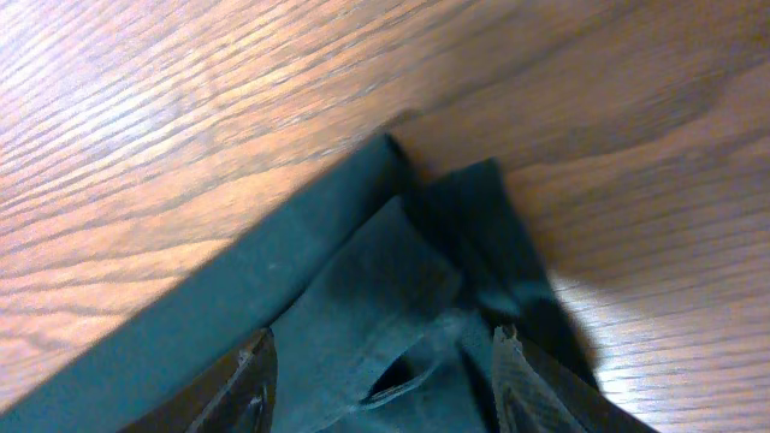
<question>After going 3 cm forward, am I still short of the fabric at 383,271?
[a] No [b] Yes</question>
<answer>b</answer>
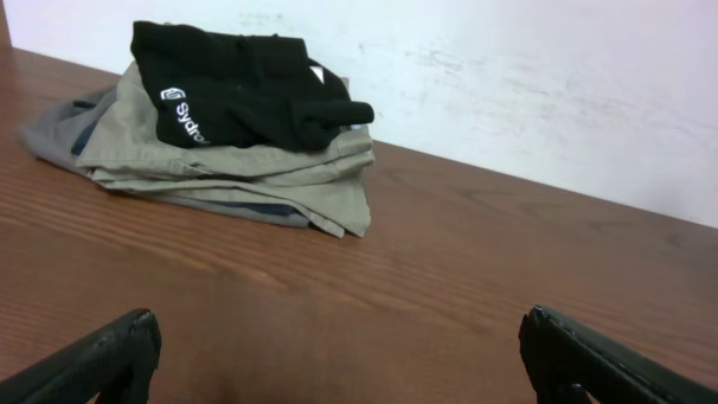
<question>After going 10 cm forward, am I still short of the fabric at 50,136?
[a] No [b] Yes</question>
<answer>b</answer>
